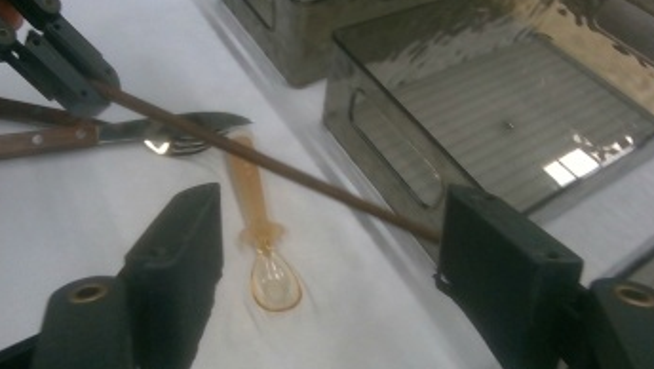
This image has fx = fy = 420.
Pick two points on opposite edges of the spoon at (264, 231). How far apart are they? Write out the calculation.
Actual size ≈ 2.6 cm
Edges: (242, 237), (282, 227)
Apparent size = sqrt((282 - 242)^2 + (237 - 227)^2) = 41 px
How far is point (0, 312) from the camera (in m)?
0.220
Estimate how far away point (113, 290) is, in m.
0.065
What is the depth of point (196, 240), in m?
0.079
